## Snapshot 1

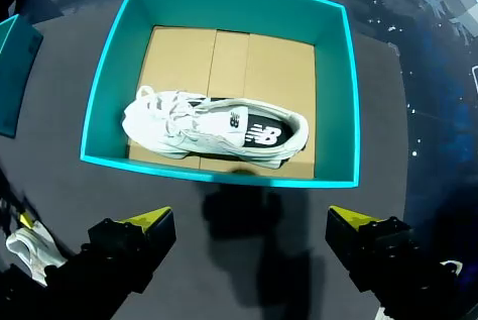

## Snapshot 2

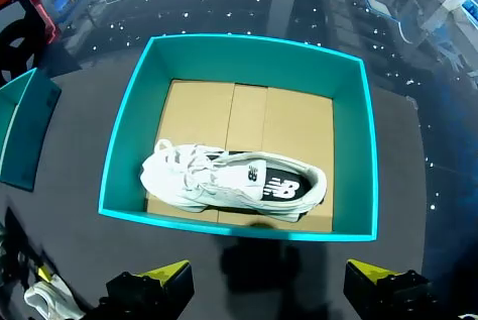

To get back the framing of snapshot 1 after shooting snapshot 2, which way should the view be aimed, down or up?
down
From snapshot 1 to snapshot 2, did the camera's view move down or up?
up
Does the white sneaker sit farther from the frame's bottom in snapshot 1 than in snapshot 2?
yes
